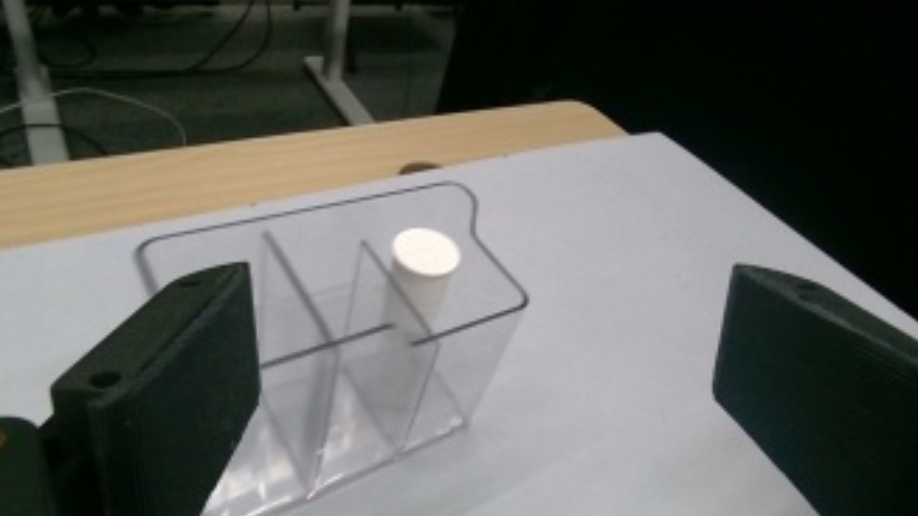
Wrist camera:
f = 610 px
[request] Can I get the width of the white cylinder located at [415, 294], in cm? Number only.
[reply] 2.2
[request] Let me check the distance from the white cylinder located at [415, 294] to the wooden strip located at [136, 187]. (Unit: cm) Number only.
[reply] 24.9
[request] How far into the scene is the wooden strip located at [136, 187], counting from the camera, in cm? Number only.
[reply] 38.8
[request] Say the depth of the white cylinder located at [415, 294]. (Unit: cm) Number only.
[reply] 23.6
